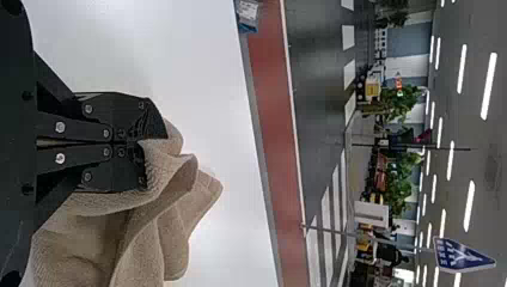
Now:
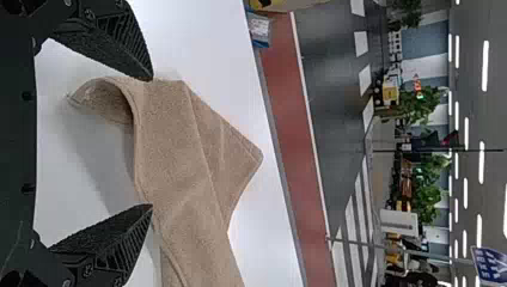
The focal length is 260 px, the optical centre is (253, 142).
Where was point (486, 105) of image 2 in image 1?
[459, 106]
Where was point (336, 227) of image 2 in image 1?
[312, 216]
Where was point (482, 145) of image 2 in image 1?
[452, 144]
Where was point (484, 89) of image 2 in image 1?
[459, 91]
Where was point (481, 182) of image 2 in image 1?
[448, 179]
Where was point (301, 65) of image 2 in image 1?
[288, 54]
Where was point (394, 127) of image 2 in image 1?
[373, 122]
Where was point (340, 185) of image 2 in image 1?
[318, 176]
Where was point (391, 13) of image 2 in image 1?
[379, 10]
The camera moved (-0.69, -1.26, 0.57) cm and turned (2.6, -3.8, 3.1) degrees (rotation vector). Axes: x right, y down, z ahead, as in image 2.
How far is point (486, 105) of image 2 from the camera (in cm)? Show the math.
Match in image 1: (459, 106)
Lens distortion: small
Corrected for the turn = (459, 106) rotated by (-2.6, 3.8, -3.1) degrees = (485, 104)
Disparity in x = 485 - 486 = -1 px, too small to triangulate
Depth by eye ≈ 651.7 cm
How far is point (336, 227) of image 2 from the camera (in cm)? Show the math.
Match in image 1: (312, 216)
Lens distortion: small
Corrected for the turn = (312, 216) rotated by (-2.6, 3.8, -3.1) degrees = (336, 227)
Disparity in x = 336 - 336 = 0 px, too small to triangulate
Depth by eye ≈ 394.5 cm
